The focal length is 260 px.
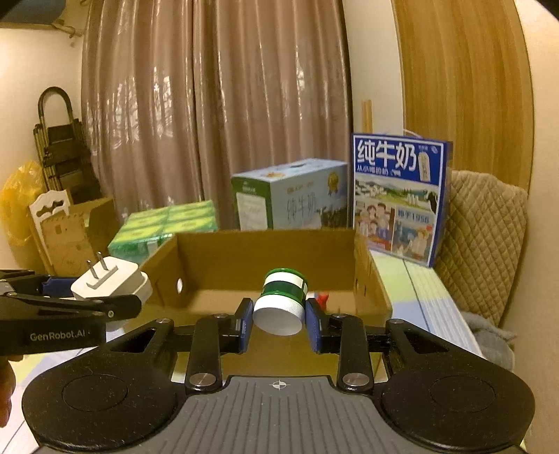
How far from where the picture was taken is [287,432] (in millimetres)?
42

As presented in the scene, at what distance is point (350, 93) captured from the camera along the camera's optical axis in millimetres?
1208

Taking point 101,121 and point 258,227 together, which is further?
point 101,121

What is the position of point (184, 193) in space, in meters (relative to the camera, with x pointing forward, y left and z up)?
(1.606, 0.613, 0.311)

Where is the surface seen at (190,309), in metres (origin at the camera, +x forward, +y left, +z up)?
(0.459, 0.164, -0.126)

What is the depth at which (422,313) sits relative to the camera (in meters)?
0.398

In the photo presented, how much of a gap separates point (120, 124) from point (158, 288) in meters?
1.609

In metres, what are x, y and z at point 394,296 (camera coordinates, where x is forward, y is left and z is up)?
(0.454, -0.218, -0.103)

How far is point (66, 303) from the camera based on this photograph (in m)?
0.107

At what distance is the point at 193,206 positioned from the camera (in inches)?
28.62

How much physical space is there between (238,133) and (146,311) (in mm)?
1350

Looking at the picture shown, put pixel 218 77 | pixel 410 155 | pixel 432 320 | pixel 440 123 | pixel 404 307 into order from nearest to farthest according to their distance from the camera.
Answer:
1. pixel 432 320
2. pixel 404 307
3. pixel 410 155
4. pixel 440 123
5. pixel 218 77

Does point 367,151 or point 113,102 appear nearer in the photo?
point 367,151

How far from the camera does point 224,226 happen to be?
1.579 metres

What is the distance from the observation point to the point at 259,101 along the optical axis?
4.333ft

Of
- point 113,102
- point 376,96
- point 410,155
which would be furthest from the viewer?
point 113,102

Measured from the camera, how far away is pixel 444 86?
1.608 feet

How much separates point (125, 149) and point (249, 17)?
1.173m

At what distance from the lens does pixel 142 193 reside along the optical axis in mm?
1606

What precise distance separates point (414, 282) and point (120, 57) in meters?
2.043

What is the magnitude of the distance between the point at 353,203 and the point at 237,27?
1.354 meters

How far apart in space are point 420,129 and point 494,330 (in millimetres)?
630

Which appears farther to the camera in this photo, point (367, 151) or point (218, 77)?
point (218, 77)
